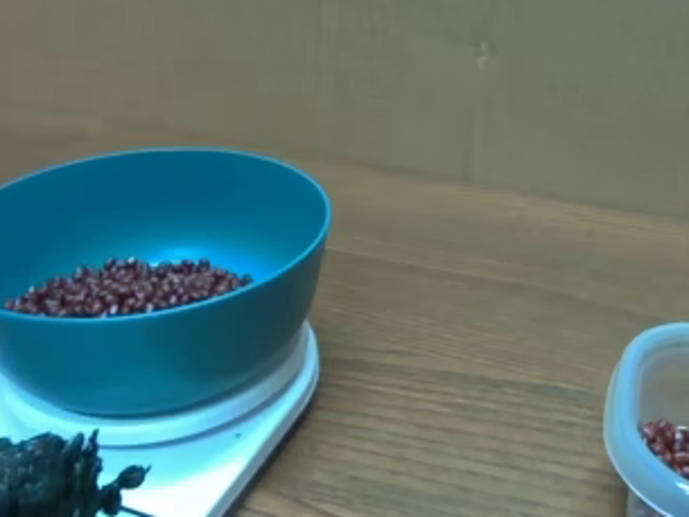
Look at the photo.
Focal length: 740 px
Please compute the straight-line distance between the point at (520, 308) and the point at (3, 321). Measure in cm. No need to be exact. approximately 30 cm
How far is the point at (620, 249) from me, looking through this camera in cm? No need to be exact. approximately 54 cm
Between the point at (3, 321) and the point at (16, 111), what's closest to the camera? the point at (3, 321)
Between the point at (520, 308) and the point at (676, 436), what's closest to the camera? the point at (676, 436)
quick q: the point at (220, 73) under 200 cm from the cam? yes
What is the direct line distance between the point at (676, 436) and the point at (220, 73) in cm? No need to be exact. approximately 54 cm
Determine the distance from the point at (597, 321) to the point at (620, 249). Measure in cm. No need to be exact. approximately 11 cm
